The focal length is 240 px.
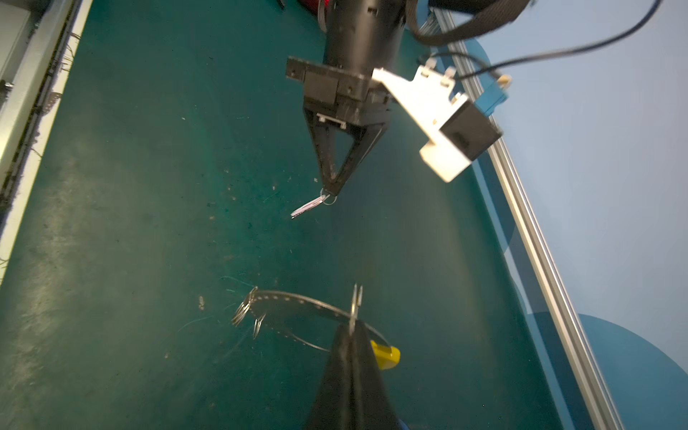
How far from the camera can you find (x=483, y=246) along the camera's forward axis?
0.500m

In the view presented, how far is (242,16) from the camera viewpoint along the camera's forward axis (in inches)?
14.94

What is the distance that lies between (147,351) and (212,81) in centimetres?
28.2

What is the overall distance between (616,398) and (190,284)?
66.8cm

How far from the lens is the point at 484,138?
16.0 cm

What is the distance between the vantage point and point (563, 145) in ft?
1.576

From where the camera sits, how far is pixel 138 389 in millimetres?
186

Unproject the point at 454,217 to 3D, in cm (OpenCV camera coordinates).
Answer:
(21.7, 4.0, 48.3)

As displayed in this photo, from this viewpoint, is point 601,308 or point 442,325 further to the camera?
point 601,308

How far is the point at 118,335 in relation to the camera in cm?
19.0

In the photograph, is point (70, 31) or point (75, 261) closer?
point (75, 261)

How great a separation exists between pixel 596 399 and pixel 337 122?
0.568 m

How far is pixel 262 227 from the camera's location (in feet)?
0.915

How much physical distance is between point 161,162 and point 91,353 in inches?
6.21

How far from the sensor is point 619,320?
1.346 feet

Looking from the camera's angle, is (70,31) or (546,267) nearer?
(70,31)

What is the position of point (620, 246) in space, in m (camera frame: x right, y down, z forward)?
(0.468, 0.083, 0.412)

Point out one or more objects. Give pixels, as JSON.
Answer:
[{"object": "keyring", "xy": [294, 301]}, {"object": "keys", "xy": [309, 206]}]
